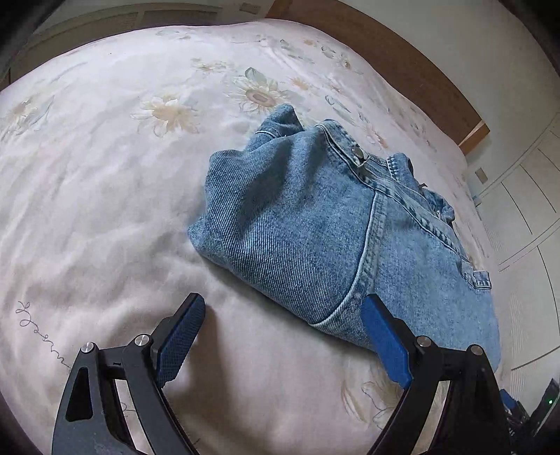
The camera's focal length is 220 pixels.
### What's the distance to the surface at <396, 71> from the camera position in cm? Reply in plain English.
The camera is 93.7 cm from the surface at <396, 71>.

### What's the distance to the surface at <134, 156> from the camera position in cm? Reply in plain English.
The camera is 13.3 cm from the surface at <134, 156>.

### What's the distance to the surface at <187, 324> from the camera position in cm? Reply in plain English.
The camera is 8.7 cm from the surface at <187, 324>.

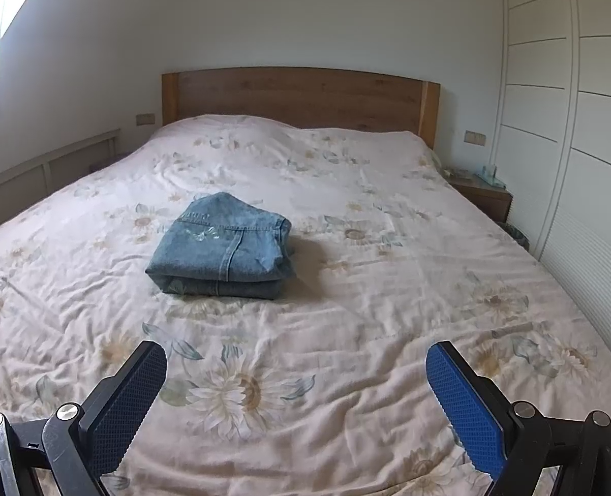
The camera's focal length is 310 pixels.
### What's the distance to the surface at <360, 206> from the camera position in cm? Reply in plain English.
The camera is 91.9 cm from the surface at <360, 206>.

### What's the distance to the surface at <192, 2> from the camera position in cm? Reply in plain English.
The camera is 148.1 cm from the surface at <192, 2>.

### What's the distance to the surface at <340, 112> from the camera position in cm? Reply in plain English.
The camera is 175.2 cm from the surface at <340, 112>.

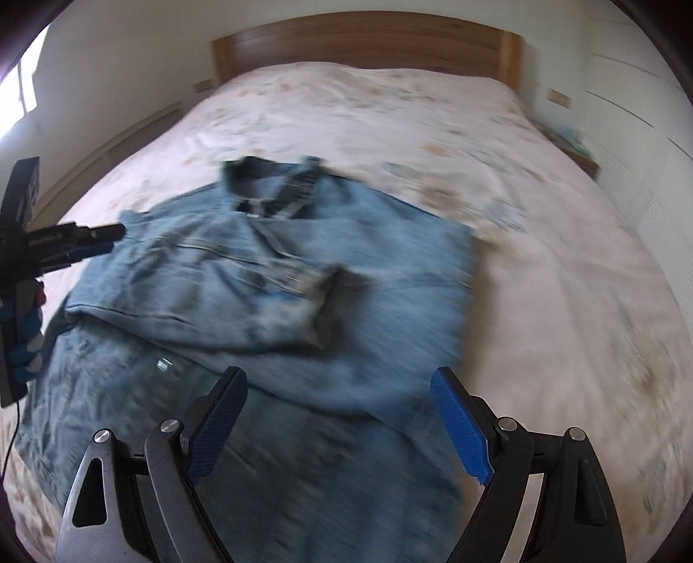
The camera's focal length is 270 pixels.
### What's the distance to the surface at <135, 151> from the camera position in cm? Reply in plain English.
The camera is 113.3 cm from the surface at <135, 151>.

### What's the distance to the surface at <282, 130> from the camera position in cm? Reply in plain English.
The camera is 55.0 cm from the surface at <282, 130>.

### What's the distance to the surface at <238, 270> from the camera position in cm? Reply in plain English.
The camera is 24.8 cm from the surface at <238, 270>.

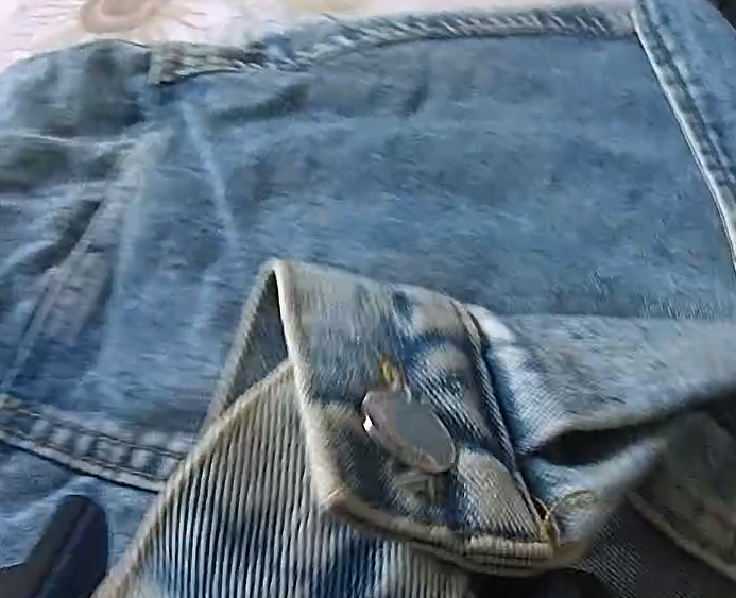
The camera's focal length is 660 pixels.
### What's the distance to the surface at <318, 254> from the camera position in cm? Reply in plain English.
The camera is 14.5 cm from the surface at <318, 254>.

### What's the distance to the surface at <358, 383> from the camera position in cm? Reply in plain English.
The camera is 9.2 cm from the surface at <358, 383>.

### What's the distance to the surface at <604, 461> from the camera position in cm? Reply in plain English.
The camera is 9.4 cm from the surface at <604, 461>.

